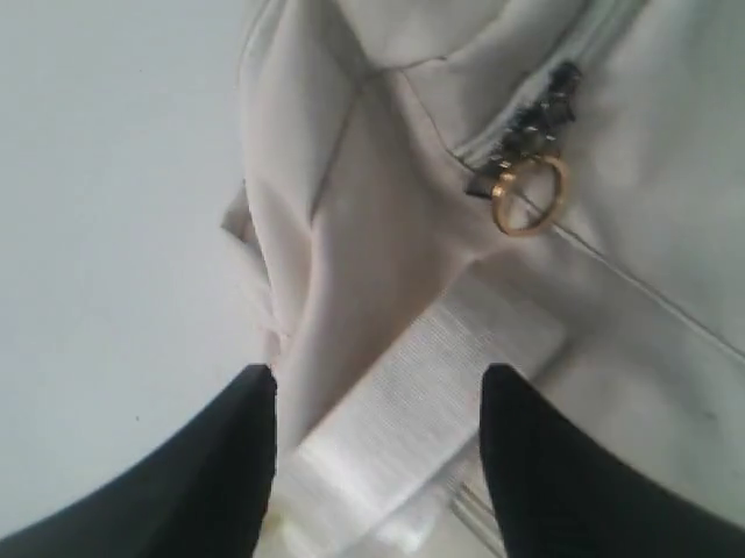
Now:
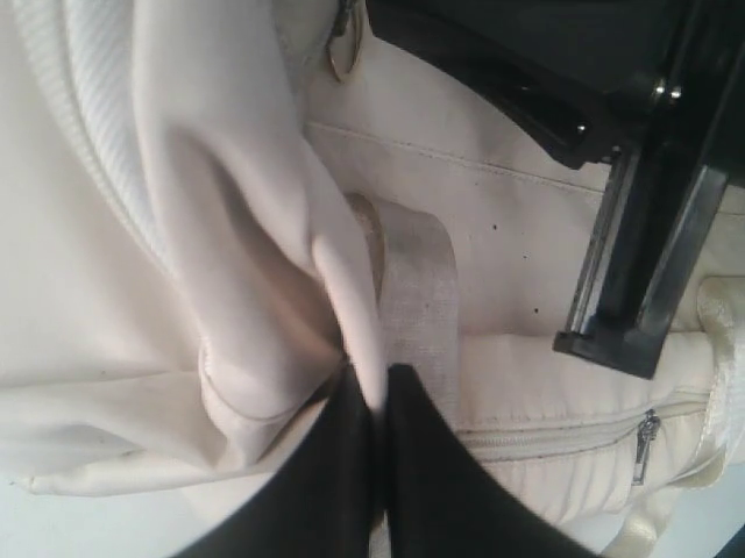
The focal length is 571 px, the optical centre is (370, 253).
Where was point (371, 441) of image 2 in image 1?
on the gripper
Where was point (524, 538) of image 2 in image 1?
on the gripper
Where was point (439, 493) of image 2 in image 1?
on the gripper
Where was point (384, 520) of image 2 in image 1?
on the gripper
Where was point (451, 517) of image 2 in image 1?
on the gripper
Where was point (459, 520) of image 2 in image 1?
on the gripper
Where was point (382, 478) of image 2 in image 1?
on the gripper
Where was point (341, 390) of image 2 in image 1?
on the gripper
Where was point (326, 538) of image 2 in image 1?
on the gripper
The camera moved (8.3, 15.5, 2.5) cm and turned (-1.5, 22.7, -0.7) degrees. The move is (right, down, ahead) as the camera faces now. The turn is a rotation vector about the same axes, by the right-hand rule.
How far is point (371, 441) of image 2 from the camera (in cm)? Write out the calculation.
Same point in image 1: it moves with the camera, so can't triangulate
Estimated depth ≈ 9.4 cm
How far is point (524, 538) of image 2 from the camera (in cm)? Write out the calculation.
Same point in image 1: it moves with the camera, so can't triangulate
Estimated depth ≈ 6.2 cm
